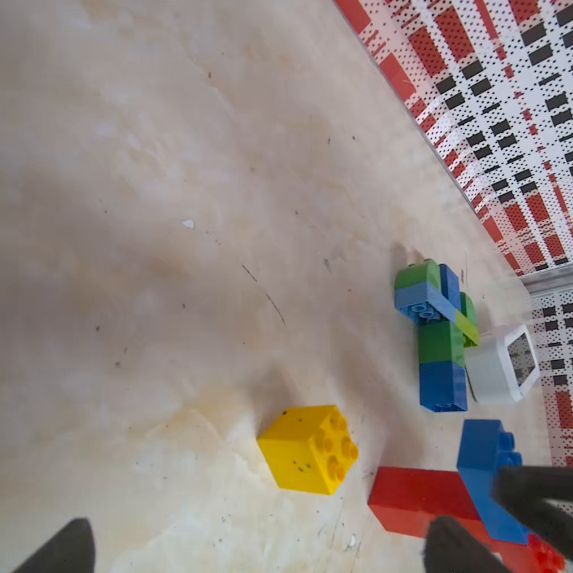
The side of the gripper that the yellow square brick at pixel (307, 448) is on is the right.
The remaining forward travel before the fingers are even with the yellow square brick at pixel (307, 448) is 0.08 m.
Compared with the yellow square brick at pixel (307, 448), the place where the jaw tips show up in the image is lower.
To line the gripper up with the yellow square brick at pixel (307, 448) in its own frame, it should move 0.02 m right and 0.05 m down.
